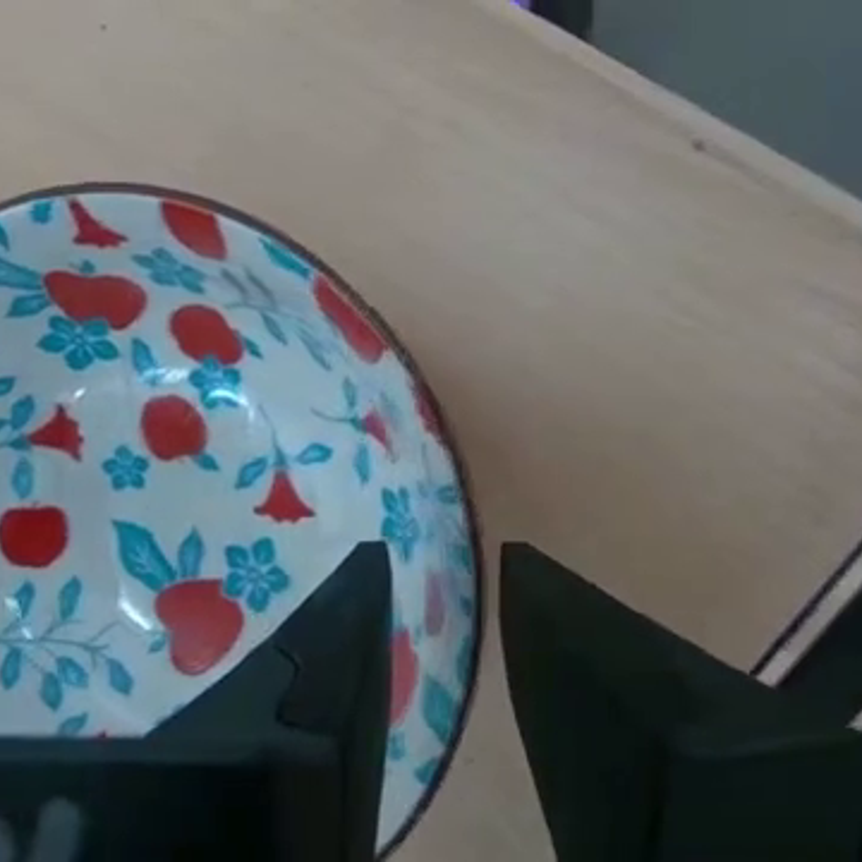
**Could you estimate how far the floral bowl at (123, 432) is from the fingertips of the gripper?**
Roughly 7.6 cm

